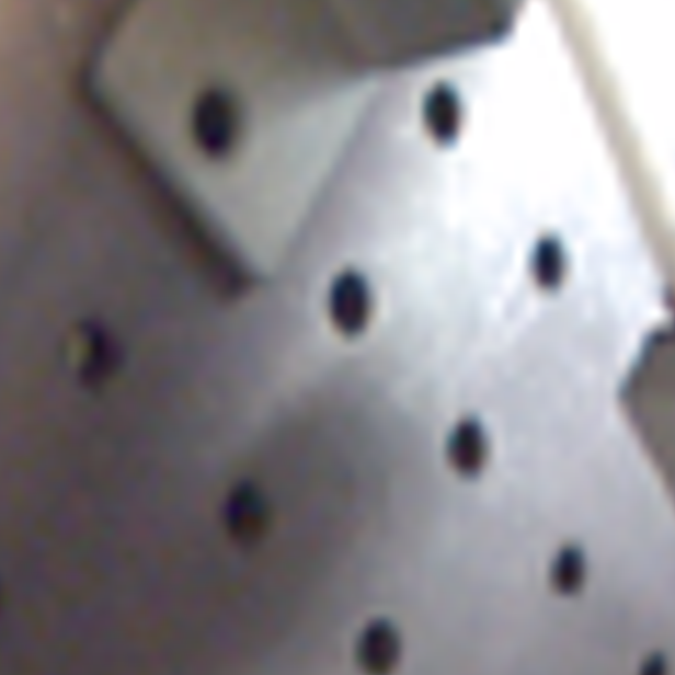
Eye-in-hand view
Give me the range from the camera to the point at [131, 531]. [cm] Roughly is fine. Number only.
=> 14
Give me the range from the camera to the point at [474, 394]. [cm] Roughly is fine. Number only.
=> 16
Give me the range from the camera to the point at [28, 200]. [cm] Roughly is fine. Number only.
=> 13
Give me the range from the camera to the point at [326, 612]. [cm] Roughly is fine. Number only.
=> 15
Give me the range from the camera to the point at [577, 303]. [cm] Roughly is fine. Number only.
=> 17
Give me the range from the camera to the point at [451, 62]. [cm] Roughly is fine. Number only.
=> 16
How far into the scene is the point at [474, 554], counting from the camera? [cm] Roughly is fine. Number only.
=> 16
